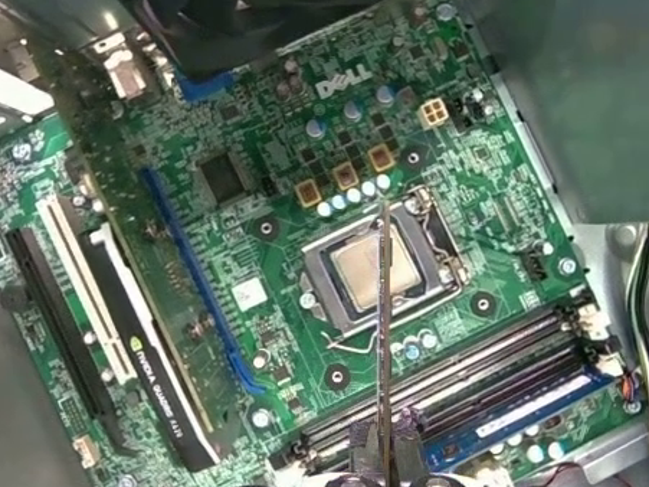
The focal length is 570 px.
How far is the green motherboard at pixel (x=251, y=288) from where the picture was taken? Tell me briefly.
10.4 inches.
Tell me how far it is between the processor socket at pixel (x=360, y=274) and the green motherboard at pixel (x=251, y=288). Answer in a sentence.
The distance is about 2.0 inches.
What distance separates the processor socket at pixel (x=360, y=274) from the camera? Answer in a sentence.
It's about 10.2 inches away.
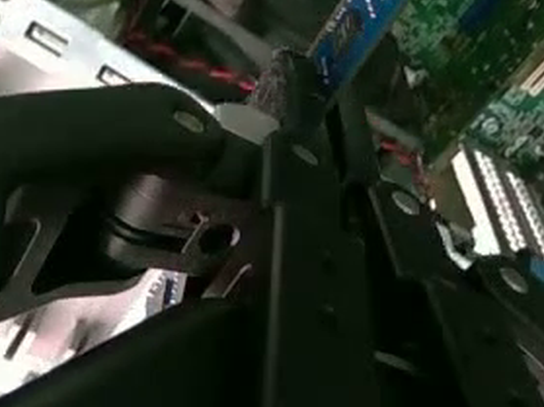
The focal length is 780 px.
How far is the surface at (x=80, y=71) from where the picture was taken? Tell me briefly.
8.3 inches.
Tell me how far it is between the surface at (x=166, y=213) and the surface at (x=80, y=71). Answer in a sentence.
The distance is about 4.4 inches.
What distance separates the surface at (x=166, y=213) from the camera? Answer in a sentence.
It's about 4.4 inches away.
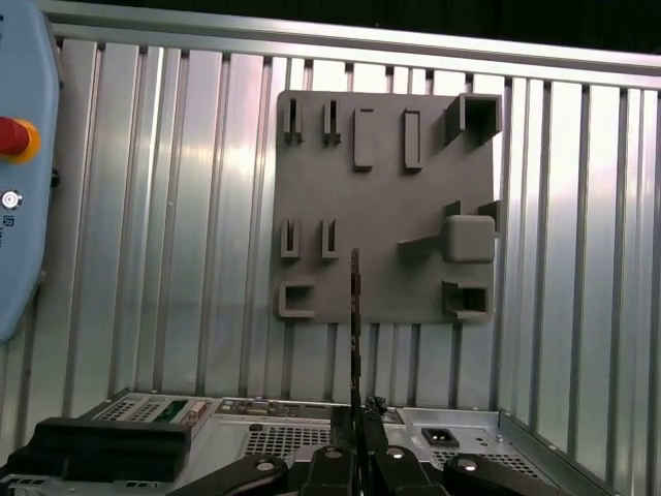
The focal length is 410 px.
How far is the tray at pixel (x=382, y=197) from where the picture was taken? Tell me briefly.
15.1 inches.
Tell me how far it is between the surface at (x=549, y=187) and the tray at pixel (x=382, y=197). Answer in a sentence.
The distance is about 6.5 inches.
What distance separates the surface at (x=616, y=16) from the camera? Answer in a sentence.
It's about 51.0 inches away.
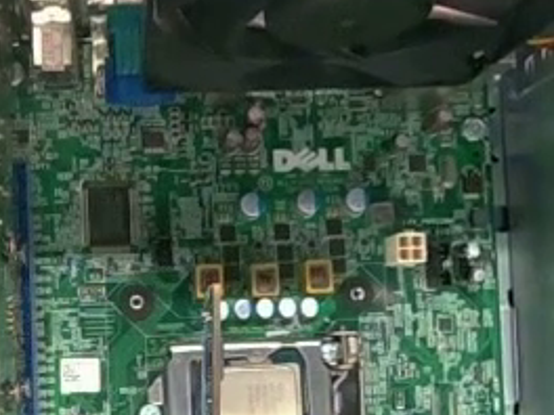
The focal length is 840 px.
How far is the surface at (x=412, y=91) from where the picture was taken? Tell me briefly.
11.9 inches.
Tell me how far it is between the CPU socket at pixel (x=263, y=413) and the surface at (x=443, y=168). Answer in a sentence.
The distance is about 4.1 inches.
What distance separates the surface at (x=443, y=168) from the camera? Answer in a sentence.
It's about 11.8 inches away.
